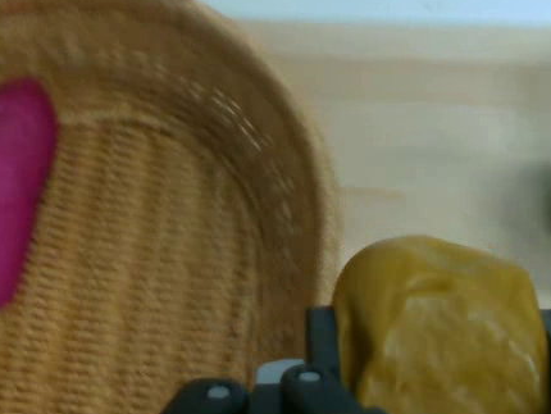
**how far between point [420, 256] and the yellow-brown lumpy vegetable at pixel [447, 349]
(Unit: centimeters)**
2.5

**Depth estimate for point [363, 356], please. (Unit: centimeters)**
15.5

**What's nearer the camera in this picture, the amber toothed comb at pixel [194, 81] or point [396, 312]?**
no amber toothed comb visible

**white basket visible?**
no

